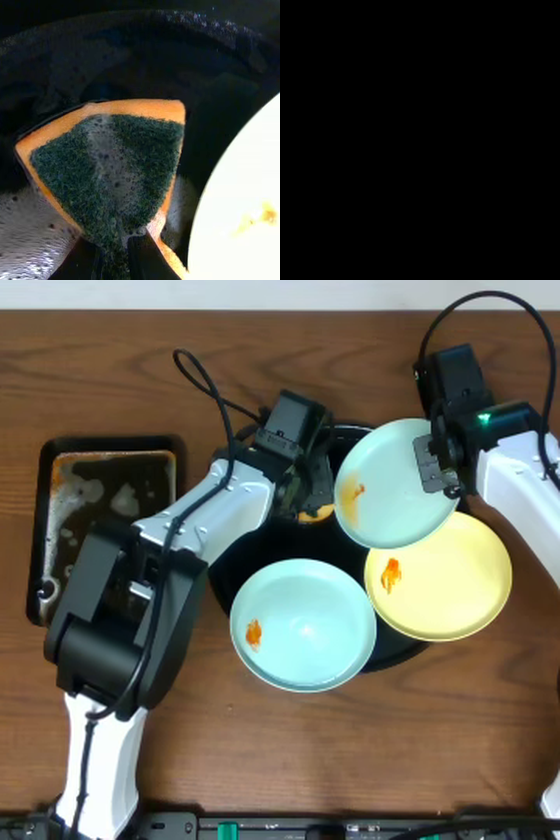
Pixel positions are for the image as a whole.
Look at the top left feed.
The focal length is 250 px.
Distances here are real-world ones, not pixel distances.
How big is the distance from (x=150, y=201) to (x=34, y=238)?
45mm

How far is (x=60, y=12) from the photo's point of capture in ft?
0.285

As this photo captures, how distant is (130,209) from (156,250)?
0.056ft

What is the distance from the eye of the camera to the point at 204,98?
0.377ft

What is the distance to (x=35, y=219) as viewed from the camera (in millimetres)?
88

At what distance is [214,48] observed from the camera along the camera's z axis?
4.53 inches

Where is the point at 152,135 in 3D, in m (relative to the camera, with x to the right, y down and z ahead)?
(0.004, -0.002, 0.085)

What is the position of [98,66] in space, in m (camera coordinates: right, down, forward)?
(-0.016, -0.028, 0.095)

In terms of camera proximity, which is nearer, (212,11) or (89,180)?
(89,180)

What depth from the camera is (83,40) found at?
0.091m

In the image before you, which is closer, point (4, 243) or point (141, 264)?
point (141, 264)

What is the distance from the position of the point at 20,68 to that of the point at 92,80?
0.084ft

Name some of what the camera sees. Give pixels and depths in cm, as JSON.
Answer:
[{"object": "soapy sponge", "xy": [109, 166], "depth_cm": 8.1}]

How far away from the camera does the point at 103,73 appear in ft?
0.314

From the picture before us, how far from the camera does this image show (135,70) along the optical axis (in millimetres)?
101

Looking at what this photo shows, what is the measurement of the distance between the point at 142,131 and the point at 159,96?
2.7 centimetres

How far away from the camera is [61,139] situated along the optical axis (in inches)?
3.13
